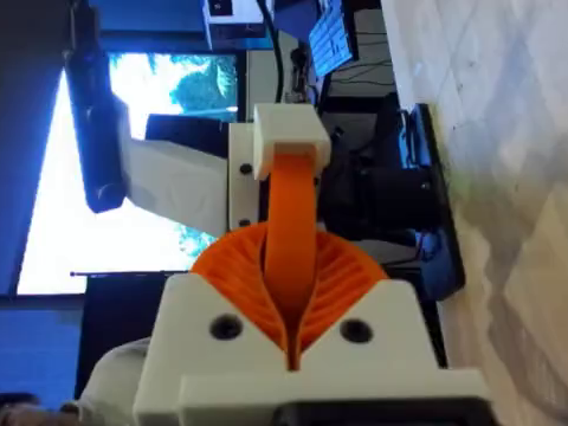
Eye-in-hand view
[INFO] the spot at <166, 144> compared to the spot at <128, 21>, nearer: spot at <166, 144>
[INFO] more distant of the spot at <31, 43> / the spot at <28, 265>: spot at <31, 43>
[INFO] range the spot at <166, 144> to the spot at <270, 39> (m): 1.22
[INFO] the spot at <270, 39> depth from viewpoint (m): 1.43
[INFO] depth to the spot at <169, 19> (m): 1.97
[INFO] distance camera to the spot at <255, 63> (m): 1.85
